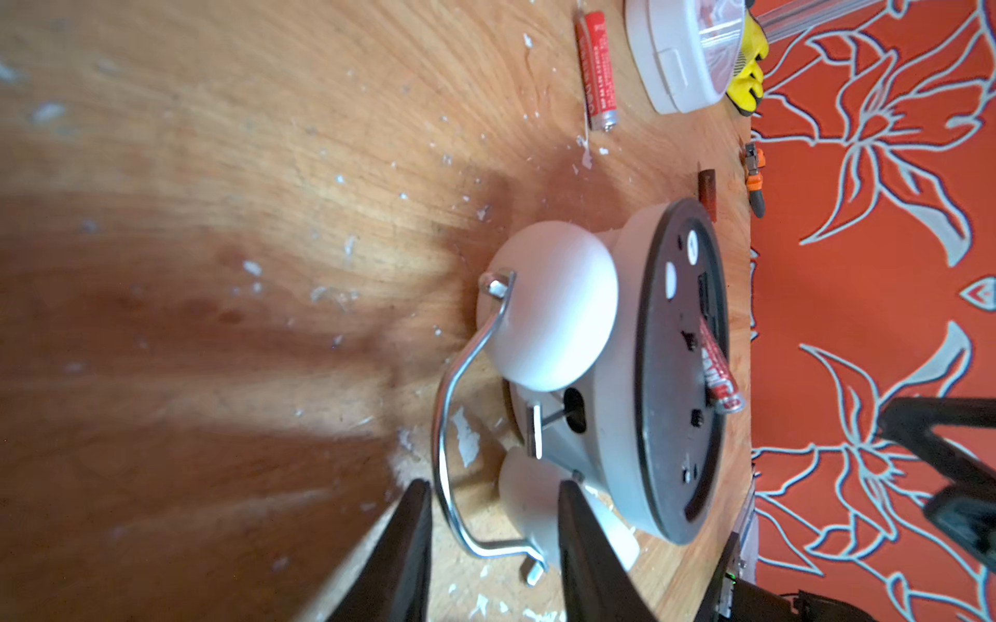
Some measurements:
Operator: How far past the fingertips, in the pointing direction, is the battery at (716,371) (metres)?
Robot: 0.059 metres.
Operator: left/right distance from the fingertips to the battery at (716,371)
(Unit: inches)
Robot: Right by 3.6 inches.
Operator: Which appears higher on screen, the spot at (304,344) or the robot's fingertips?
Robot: The spot at (304,344).
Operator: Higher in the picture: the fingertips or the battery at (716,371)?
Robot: The battery at (716,371).
